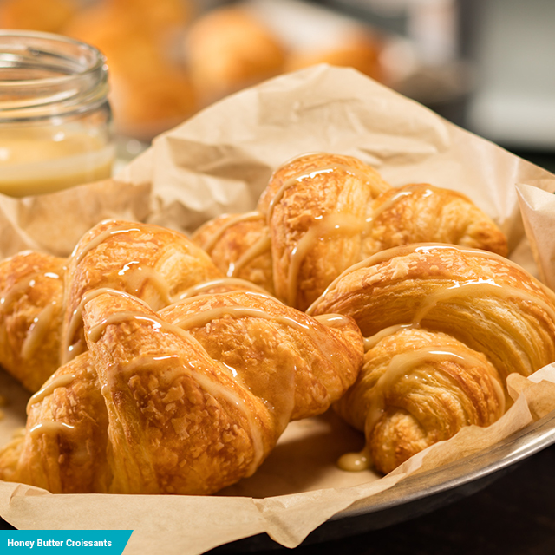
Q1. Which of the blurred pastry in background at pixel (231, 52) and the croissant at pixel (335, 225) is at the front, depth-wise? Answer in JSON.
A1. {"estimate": "croissant"}

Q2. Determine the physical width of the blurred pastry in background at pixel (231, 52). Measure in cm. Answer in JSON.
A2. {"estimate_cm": 8.0}

